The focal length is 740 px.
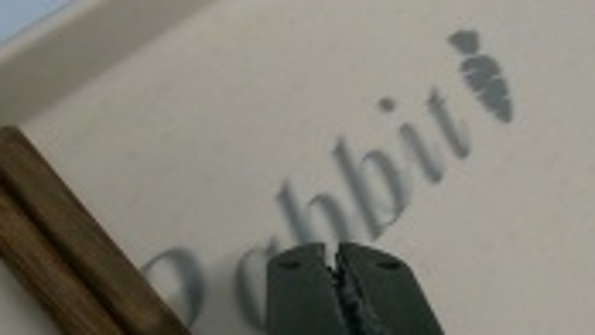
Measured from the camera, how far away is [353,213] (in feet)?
0.424

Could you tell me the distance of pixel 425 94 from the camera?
14.4 centimetres

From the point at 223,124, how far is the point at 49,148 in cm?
3.0

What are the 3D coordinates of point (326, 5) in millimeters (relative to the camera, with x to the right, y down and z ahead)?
(5, -31, 148)

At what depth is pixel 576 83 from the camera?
15.4 centimetres

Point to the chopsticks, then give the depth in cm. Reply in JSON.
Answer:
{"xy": [73, 268], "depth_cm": 11.0}

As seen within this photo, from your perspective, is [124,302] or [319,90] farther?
[319,90]

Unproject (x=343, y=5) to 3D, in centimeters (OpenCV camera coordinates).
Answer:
(0.9, -3.1, 14.9)

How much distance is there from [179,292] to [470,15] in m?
0.083

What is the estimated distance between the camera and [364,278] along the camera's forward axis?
0.298 feet

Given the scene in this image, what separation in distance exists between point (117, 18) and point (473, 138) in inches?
2.66

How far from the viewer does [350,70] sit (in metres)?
0.143

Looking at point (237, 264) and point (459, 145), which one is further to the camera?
point (459, 145)

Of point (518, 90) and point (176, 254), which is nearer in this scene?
point (176, 254)

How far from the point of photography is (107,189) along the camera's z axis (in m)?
0.121

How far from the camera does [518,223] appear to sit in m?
0.136

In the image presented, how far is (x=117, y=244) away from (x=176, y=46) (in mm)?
39

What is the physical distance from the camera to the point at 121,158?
0.124 meters
